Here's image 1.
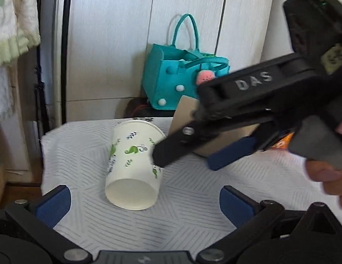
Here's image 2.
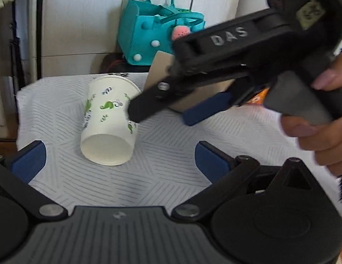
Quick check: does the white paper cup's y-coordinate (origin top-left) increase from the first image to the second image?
No.
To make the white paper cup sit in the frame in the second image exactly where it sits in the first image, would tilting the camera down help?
No.
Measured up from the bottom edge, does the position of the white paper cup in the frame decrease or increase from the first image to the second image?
Increase.
